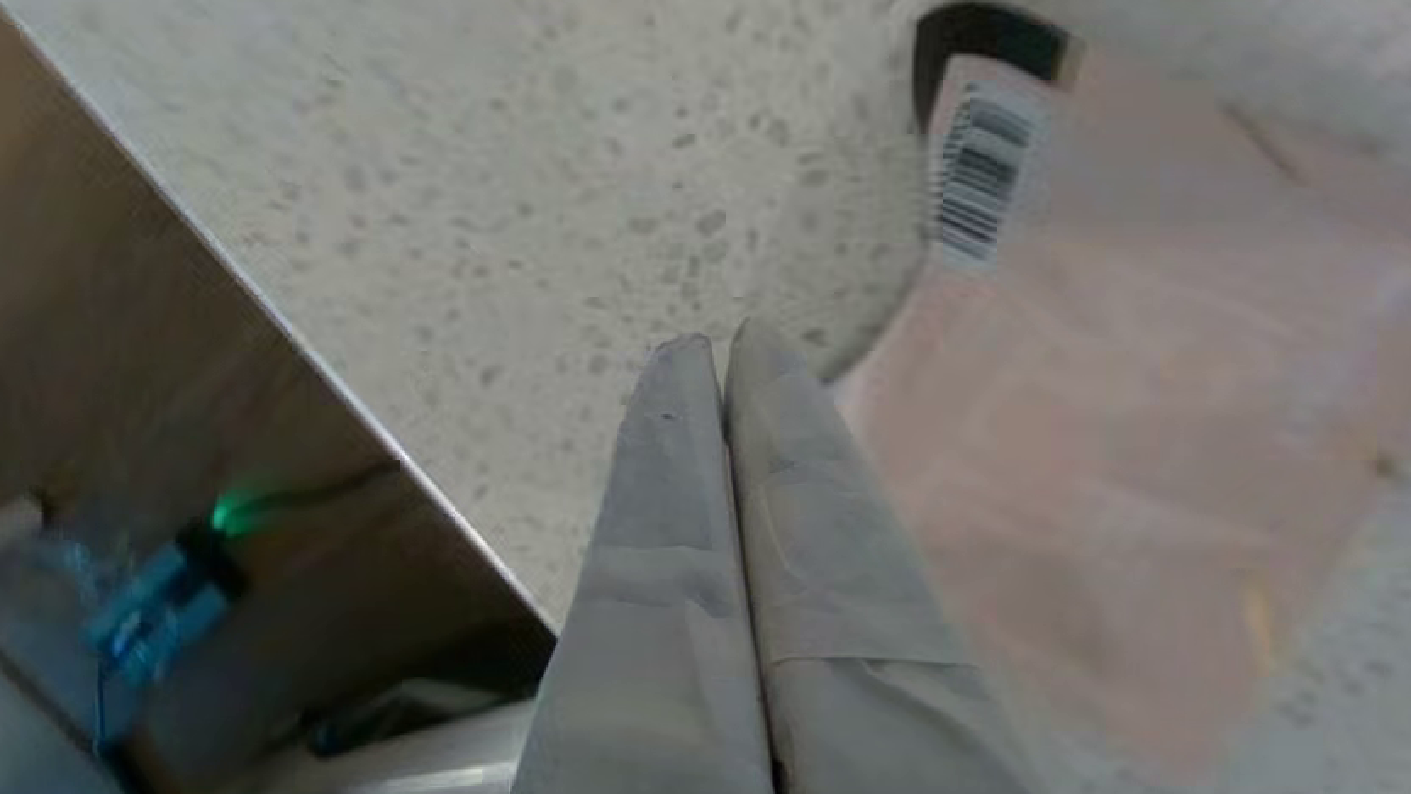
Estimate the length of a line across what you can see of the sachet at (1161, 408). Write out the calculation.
Actual size ≈ 8.4 cm
Edges: (911, 281), (1366, 513)
Size in pixels = √((1366 - 911)² + (513 - 281)²) = 511 px
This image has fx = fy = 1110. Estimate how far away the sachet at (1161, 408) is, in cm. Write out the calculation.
Depth = focal length × actual size / size in pixels = 1110 × 8.4 / 511 = 18.2 cm
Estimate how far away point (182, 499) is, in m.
1.165
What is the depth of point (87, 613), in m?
1.258
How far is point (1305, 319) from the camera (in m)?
0.166
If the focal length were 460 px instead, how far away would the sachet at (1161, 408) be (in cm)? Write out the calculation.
Depth = focal length × actual size / size in pixels = 460 × 8.4 / 511 = 7.6 cm
